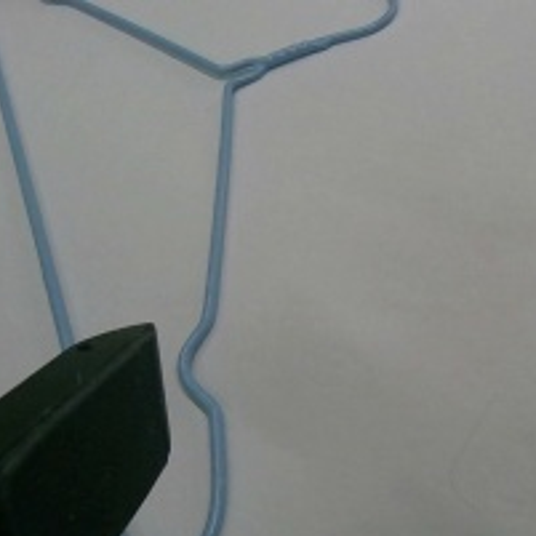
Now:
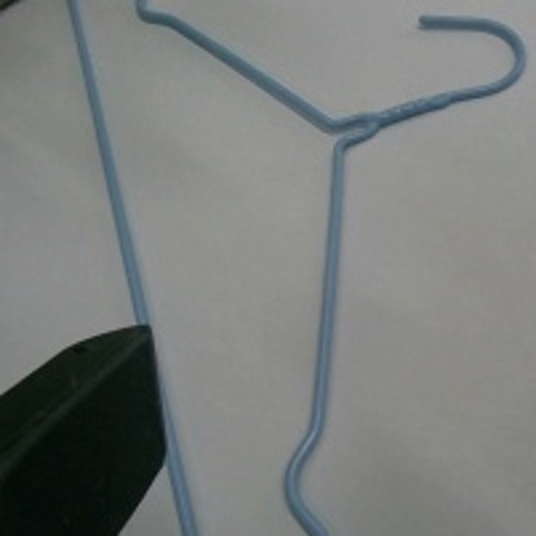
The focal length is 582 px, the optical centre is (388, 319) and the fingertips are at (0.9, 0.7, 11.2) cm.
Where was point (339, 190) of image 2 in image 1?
[229, 128]
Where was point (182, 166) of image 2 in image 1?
[82, 119]
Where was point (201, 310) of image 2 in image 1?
[100, 235]
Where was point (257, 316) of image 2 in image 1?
[152, 234]
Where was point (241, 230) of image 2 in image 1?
[137, 167]
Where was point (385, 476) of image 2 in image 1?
[273, 351]
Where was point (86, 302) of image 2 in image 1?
out of view
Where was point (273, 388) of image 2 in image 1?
[167, 291]
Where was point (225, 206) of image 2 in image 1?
[122, 148]
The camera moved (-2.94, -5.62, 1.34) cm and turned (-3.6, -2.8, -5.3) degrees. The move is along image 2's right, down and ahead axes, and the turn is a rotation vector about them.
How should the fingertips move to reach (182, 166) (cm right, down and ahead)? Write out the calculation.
In image 1: (82, 119)
Lens distortion: small
With the camera's turn undone = (82, 119) rotated by (3.6, 2.8, 5.3) degrees = (132, 56)
Disparity in y = 56 - 166 = -110 px
Pixels from centre = 56 - 319 = -263 px
Depth = (focal length * move down - pixels from centre * move ahead) / disparity = (582 * (-5.62) - (-263) * 1.34) / (-110) = (-3270.84 - (-352.42)) / (-110) = -2918.42 / (-110) = 26.5 cm
Right of the camera = (x - centre x) * depth / focal length = (182 - 388) * 26.5 / 582 = -9.4 cm
Down from the camera = (y - centre y) * depth / focal length = (166 - 319) * 26.5 / 582 = -7.0 cm
Offset = (right, down, depth) - fingertips = (-9.4, -7.0, 26.5) - (0.9, 0.7, 11.2) = (-10.3, -7.7, 15.3) cm
Between the fingers? no
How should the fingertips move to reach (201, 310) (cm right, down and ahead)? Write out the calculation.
In image 1: (100, 235)
Lens distortion: small
With the camera's turn undone = (100, 235) rotated by (3.6, 2.8, 5.3) degrees = (142, 175)
Disparity in y = 175 - 310 = -135 px
Pixels from centre = 175 - 319 = -144 px
Depth = (focal length * move down - pixels from centre * move ahead) / disparity = (582 * (-5.62) - (-144) * 1.34) / (-135) = (-3270.84 - (-192.96)) / (-135) = -3077.88 / (-135) = 22.8 cm
Right of the camera = (x - centre x) * depth / focal length = (201 - 388) * 22.8 / 582 = -7.3 cm
Down from the camera = (y - centre y) * depth / focal length = (310 - 319) * 22.8 / 582 = -0.4 cm
Offset = (right, down, depth) - fingertips = (-7.3, -0.4, 22.8) - (0.9, 0.7, 11.2) = (-8.2, -1.1, 11.6) cm
Between the fingers? no
